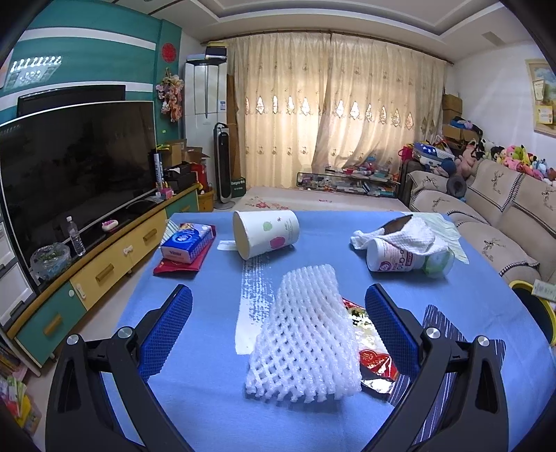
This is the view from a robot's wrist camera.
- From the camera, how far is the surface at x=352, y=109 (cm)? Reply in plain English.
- 226 centimetres.
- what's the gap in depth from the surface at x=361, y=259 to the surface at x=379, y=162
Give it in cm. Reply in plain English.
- 217 centimetres behind.
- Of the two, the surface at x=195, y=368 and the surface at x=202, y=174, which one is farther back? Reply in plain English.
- Farther: the surface at x=202, y=174
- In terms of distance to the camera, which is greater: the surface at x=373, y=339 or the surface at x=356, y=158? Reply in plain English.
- The surface at x=356, y=158 is further away.
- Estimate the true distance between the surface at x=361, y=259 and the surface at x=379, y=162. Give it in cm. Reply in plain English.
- I get 266 centimetres.
